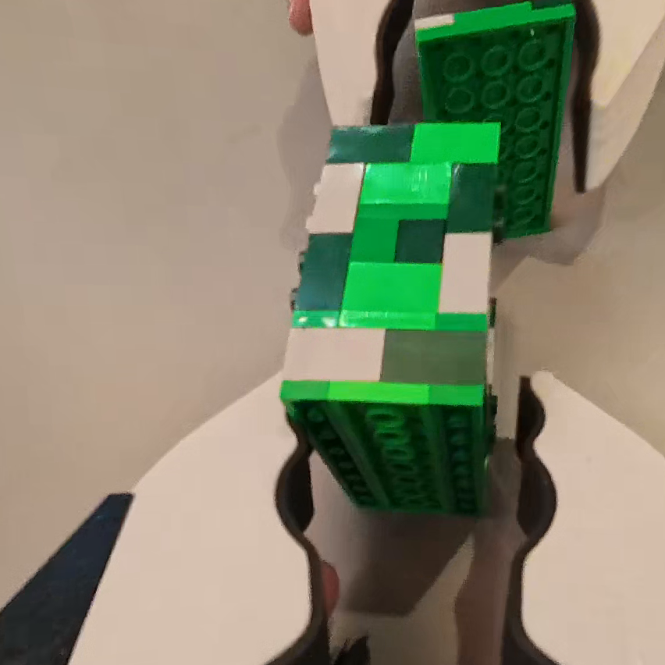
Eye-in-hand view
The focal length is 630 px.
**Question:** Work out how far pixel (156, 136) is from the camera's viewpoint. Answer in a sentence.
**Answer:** The image puts pixel (156, 136) at a depth of 24.1 cm.

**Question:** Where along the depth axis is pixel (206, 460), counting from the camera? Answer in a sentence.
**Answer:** Pixel (206, 460) lies at roughly 10.1 cm from the camera.

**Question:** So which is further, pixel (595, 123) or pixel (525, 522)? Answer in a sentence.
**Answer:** Of pixel (595, 123) and pixel (525, 522), the one sitting further away is pixel (595, 123).

